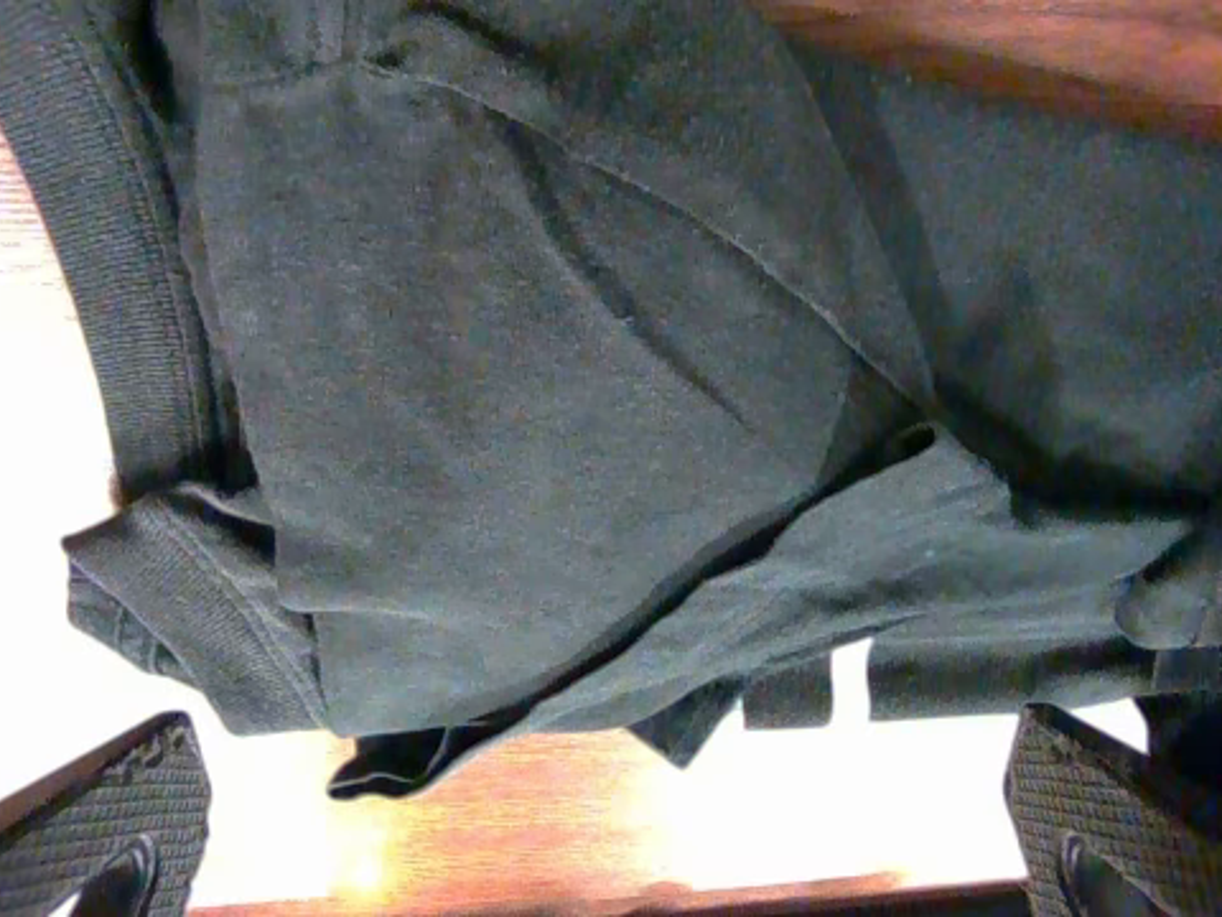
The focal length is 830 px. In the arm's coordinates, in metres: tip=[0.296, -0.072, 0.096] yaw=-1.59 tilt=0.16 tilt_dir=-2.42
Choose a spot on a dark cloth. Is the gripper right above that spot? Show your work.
Dark cloth: at (670, 355)
Where the gripper would land: (570, 439)
Gap right in the image ≈ 0.019 m
Gap up in the image ≈ 0.015 m
Image right, in the arm's axes = (cos(yaw), sin(yaw)) = (cos(-1.59), sin(-1.59)) = (-0.019, -1.000)
Image up, in the arm's axes = (-sin(yaw), cos(yaw)) = (1.000, -0.019)
Move = gap right × image right + gap up × image up = 0.019 × (-0.019, -1.000) + 0.015 × (1.000, -0.019) = (0.015, -0.019) m
Goal = tip + move = (0.296, -0.072) + (0.015, -0.019) = (0.311, -0.091) m
Length of the move = √(0.015² + (-0.019)²) = 0.024 m
Lined up (within 0.02 m)? 0.024 ≥ 0.02, so no
